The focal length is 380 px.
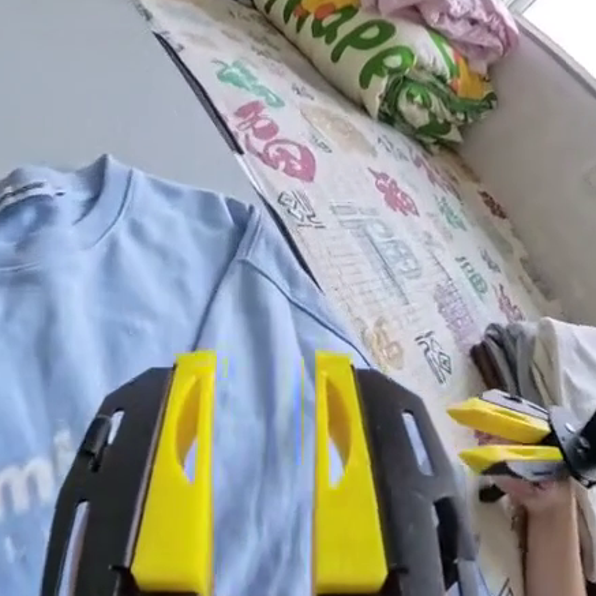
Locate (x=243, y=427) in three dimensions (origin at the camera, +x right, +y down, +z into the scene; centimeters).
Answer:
(-4.8, 11.6, 32.7)

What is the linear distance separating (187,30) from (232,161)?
715 mm

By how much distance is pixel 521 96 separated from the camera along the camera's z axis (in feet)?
4.874

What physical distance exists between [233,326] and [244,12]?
66.46 inches

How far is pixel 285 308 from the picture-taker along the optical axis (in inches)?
16.88

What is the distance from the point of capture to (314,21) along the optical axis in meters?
1.286

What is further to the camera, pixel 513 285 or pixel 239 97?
pixel 513 285

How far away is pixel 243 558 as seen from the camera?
0.860ft

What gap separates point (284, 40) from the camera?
1460 millimetres

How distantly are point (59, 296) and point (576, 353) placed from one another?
0.830 m

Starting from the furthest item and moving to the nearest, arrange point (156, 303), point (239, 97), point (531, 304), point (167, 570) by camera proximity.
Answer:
point (531, 304), point (239, 97), point (156, 303), point (167, 570)

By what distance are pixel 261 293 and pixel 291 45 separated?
1.486m

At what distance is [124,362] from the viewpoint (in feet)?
1.017

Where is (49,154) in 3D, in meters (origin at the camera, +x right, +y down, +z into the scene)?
(-0.308, -0.191, 0.407)

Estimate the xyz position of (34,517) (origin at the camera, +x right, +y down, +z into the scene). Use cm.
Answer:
(-18.7, 15.2, 20.1)

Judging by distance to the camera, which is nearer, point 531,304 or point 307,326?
point 307,326

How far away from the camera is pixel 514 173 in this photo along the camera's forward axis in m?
1.591

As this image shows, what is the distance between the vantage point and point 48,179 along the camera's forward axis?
1.113 ft

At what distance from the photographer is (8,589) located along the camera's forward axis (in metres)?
0.160

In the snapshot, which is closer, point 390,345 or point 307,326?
point 307,326

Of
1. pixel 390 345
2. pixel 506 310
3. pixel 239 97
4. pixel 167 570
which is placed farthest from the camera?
pixel 506 310

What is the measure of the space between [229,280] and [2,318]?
0.237m

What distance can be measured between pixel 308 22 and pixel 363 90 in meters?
0.387
